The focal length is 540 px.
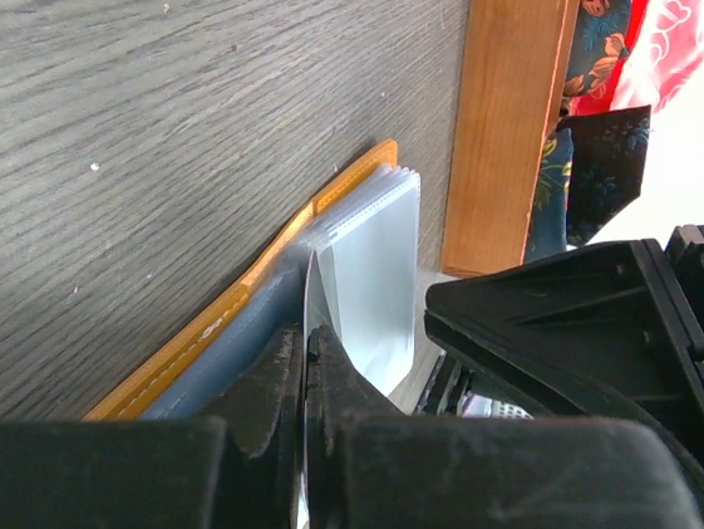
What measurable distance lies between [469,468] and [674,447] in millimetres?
158

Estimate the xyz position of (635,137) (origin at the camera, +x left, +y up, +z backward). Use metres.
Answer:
(-0.176, 0.079, -0.351)

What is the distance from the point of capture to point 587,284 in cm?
21.4

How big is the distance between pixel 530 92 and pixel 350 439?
29.9cm

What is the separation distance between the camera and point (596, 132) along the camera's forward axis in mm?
367

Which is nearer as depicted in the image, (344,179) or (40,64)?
(40,64)

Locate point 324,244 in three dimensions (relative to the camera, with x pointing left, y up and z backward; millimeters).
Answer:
(8, 6, -155)

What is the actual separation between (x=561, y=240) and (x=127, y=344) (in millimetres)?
279

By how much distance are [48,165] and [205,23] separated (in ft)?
0.150

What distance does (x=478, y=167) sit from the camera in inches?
12.70

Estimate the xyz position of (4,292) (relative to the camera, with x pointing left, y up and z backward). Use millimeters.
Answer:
(52, -4, -77)

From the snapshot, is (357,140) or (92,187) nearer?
(92,187)

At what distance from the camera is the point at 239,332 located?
0.435ft

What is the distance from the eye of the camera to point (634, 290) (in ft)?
0.644

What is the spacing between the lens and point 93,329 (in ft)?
0.309

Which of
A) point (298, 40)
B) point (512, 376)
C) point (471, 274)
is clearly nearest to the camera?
point (298, 40)

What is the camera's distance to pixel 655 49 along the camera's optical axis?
19.68 inches

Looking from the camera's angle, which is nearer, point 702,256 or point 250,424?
point 250,424

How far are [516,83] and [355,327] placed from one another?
0.184 meters

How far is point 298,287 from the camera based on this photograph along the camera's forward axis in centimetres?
15.4

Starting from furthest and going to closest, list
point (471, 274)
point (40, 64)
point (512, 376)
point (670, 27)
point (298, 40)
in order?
point (670, 27), point (471, 274), point (512, 376), point (298, 40), point (40, 64)

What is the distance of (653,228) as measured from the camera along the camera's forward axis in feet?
2.212

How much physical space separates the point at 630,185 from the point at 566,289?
17.4cm
